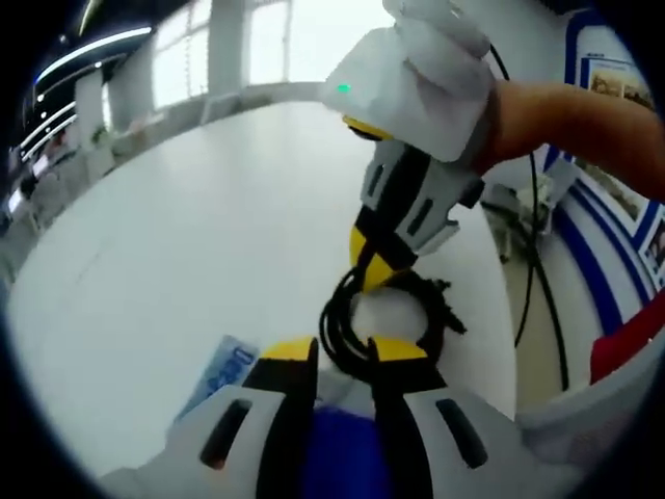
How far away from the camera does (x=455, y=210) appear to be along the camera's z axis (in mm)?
329

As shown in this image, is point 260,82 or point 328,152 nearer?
point 328,152

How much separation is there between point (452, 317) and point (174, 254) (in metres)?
0.31

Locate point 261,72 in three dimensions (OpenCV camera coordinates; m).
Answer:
(-0.885, -1.902, 1.770)

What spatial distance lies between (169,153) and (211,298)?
0.69 meters

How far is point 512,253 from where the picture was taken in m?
1.40

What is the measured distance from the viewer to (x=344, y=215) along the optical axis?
28.9cm

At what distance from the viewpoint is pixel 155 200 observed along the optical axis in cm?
30.6

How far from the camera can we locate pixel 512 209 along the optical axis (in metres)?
1.22

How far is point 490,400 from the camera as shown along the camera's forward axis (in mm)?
115

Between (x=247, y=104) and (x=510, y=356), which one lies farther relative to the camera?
(x=247, y=104)

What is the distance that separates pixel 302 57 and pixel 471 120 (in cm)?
241.1

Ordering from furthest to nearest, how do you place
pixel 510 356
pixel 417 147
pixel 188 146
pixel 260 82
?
pixel 260 82
pixel 188 146
pixel 510 356
pixel 417 147

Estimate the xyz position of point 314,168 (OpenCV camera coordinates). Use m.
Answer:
(-0.051, -0.143, 0.401)

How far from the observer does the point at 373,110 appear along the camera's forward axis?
0.07m

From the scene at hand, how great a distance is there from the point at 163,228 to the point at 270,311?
228mm

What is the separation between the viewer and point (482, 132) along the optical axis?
89 mm

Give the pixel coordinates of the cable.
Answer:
[384, 318]
